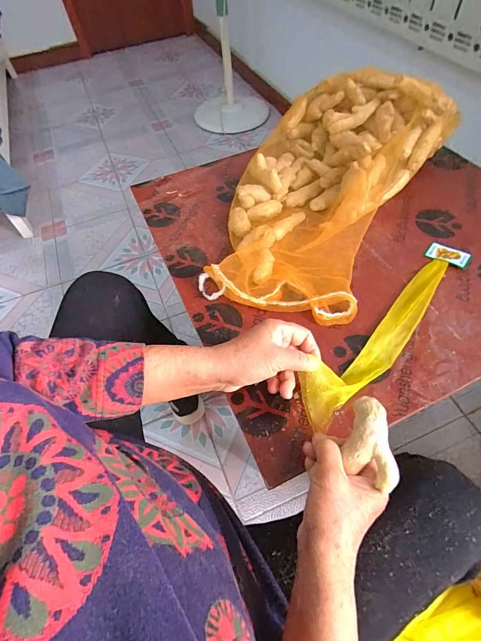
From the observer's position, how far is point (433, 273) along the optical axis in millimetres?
506

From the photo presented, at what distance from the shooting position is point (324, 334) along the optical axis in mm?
463

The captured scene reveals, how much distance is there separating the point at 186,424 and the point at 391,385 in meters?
0.582

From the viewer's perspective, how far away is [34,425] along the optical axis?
0.195 m

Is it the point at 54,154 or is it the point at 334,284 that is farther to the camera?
the point at 54,154

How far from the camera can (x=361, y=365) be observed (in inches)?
16.72

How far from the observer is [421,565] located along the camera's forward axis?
1.036ft

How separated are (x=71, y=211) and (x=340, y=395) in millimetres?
1419

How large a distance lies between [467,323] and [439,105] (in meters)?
0.382

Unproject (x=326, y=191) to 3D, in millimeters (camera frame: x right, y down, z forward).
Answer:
(154, -230, 601)

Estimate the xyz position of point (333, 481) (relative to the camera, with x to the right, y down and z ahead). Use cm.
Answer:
(8.1, 14.0, 29.2)

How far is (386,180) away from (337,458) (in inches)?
19.52

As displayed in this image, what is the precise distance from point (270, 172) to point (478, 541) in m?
0.574

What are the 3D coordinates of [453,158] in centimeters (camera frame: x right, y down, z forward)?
(43.1, -32.7, 68.1)

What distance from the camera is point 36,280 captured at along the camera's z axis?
48.18 inches

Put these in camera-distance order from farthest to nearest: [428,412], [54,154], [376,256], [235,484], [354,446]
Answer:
[54,154] → [428,412] → [235,484] → [376,256] → [354,446]

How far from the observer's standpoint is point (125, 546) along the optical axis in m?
0.163

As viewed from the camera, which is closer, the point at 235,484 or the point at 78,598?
the point at 78,598

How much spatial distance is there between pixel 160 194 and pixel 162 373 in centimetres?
44.6

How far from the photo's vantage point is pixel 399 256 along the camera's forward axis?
1.760ft

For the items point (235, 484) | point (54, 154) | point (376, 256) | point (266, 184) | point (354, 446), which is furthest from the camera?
point (54, 154)

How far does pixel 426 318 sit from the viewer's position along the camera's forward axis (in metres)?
0.469

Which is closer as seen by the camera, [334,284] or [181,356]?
[181,356]
